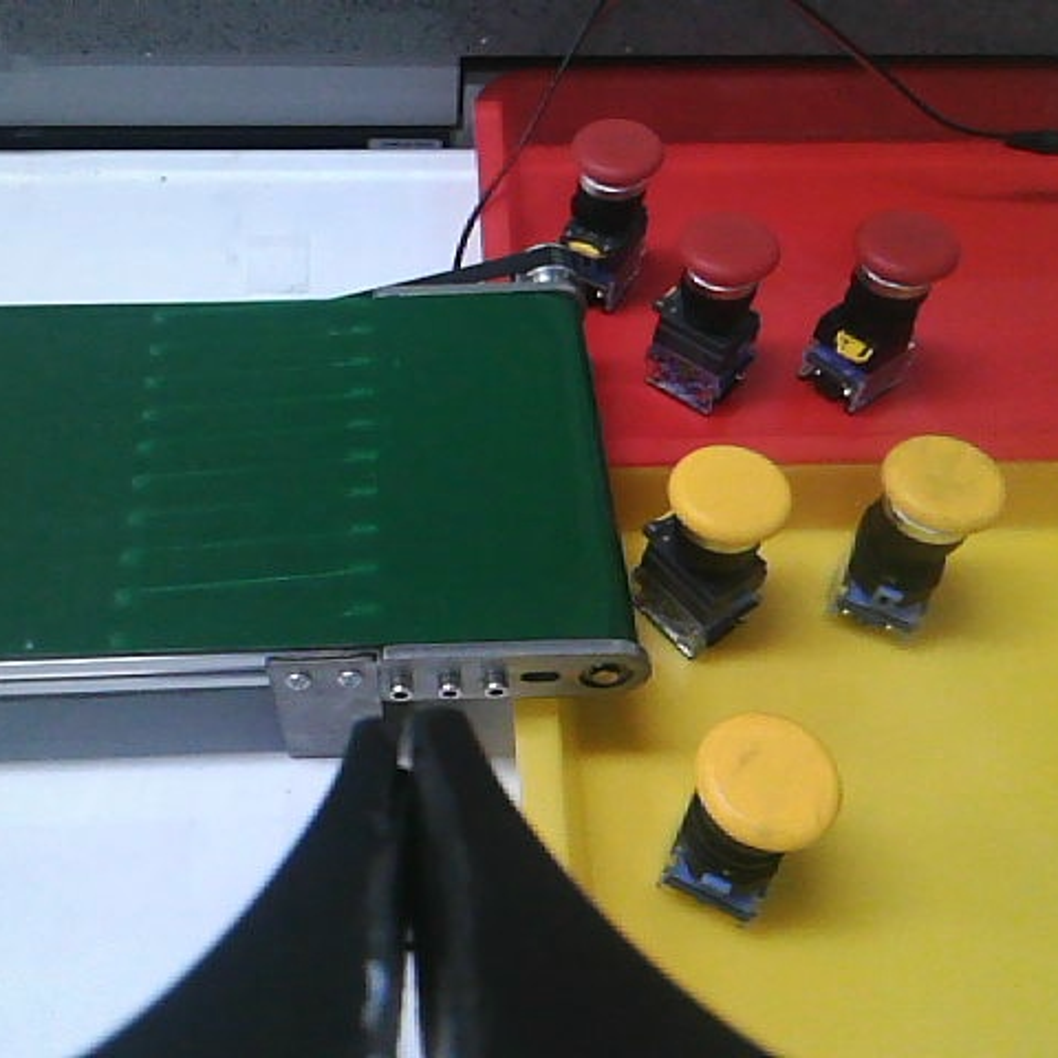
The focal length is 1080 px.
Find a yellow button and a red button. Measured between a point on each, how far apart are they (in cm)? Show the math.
Yellow button: pixel (770, 781), depth ≈ 28.6 cm
Red button: pixel (907, 247), depth ≈ 40.5 cm
Offset in the image plane ≈ 19.0 cm
Depth offset = 40.5 − 28.6 = 11.9 cm
Straight-line distance = √(offset in the image plane² + depth offset²) = √(19.0² + 11.9²) = 22.4 cm
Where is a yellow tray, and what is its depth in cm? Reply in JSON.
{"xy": [946, 924], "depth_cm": 33.4}
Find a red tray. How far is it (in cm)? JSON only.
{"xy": [807, 148], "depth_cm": 56.5}
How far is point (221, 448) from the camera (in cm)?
36.4
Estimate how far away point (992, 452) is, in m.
0.41
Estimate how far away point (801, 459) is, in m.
0.41
